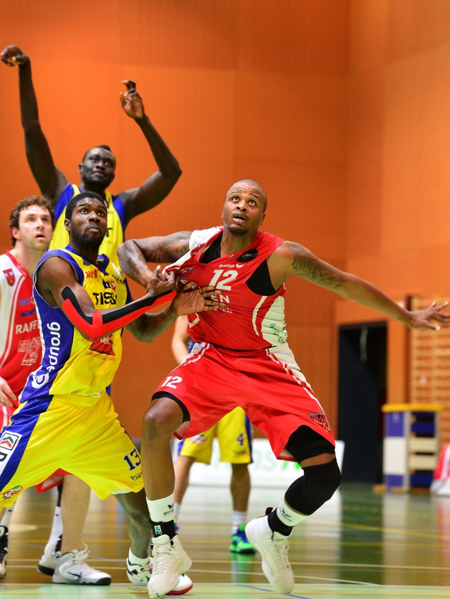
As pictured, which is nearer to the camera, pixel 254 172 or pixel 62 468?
pixel 62 468

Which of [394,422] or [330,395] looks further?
[330,395]

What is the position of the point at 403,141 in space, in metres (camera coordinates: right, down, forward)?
(3.15, -2.79, 28.91)

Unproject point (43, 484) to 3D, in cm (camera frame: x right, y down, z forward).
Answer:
(-100, 101, 898)

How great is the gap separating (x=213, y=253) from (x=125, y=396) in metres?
21.2

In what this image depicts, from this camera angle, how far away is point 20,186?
93.3 feet

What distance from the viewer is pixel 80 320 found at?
23.4 feet

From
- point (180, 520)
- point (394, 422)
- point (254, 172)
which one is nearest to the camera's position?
point (180, 520)

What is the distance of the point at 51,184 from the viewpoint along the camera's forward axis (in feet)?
33.9

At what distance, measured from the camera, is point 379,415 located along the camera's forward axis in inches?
1236

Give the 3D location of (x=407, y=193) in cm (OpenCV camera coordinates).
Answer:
(319, -185, 2858)

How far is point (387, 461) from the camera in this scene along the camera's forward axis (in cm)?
2594

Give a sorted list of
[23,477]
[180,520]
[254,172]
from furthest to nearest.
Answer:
[254,172] > [180,520] > [23,477]

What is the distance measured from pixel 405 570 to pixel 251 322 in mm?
2478

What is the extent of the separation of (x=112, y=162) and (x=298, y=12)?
69.2 ft

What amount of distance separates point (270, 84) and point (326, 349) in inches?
201

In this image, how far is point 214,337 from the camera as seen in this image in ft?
26.3

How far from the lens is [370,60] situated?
30531 mm

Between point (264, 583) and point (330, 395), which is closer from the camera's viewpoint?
point (264, 583)

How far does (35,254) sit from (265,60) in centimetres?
2192

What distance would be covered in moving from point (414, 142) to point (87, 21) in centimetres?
616

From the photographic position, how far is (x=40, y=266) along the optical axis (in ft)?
24.8

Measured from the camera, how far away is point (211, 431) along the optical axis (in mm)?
12148
